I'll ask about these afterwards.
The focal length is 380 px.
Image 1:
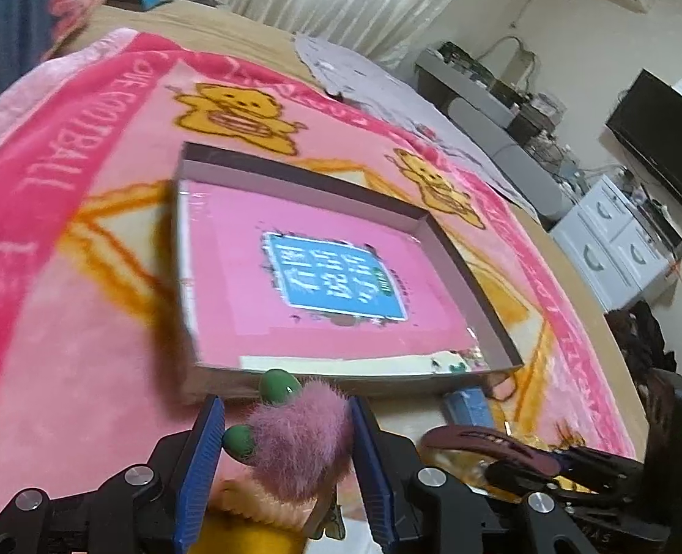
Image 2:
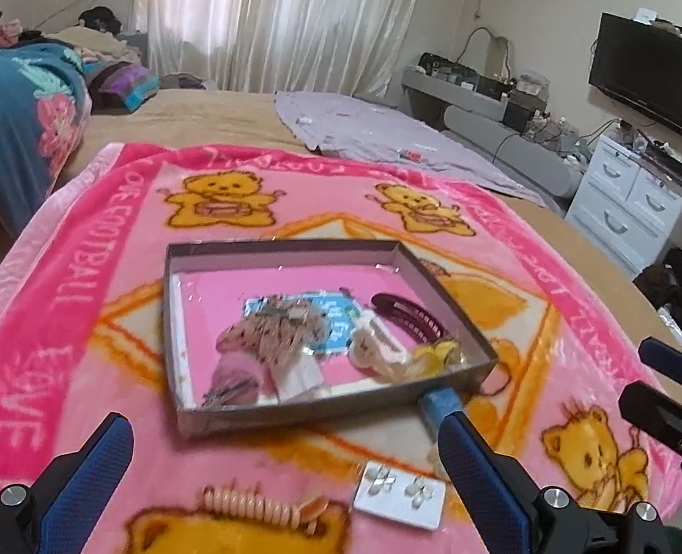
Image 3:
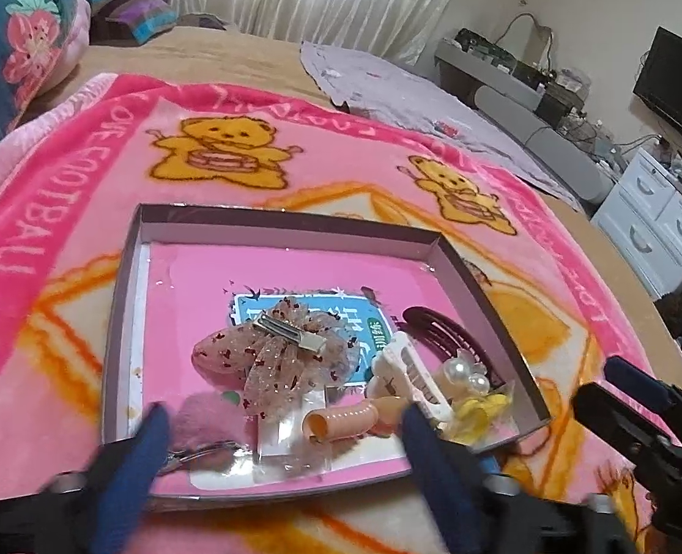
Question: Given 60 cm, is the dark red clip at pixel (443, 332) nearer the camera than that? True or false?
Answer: true

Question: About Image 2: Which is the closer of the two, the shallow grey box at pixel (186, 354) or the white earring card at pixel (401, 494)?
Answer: The nearer one is the white earring card.

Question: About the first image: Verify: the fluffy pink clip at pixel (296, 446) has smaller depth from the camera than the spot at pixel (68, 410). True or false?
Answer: true

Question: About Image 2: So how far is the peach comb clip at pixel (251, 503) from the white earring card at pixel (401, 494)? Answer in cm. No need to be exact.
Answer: It comes to 11 cm.

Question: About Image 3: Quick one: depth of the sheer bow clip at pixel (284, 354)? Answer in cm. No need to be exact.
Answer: Roughly 20 cm.

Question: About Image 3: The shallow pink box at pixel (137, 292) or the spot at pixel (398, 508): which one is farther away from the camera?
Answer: The shallow pink box at pixel (137, 292), it's more distant.

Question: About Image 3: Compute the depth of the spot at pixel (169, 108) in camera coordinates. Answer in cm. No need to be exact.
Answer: Depth: 50 cm.

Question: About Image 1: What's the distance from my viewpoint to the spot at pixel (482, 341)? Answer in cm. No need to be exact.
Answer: 37 cm, roughly.

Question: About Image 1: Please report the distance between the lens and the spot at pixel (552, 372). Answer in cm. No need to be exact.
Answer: About 45 cm.

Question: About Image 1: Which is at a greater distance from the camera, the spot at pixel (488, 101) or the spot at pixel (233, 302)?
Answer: I'd go with the spot at pixel (488, 101).

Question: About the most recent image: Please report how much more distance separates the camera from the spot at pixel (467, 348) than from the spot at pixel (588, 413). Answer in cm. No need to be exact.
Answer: Just about 16 cm.

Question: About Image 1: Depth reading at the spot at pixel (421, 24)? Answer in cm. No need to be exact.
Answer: Somewhere near 242 cm.

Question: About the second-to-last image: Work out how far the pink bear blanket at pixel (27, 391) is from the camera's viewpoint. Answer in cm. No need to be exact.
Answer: It's roughly 23 cm from the lens.

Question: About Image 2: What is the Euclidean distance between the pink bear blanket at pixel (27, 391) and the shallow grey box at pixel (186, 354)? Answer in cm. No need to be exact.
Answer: About 16 cm apart.

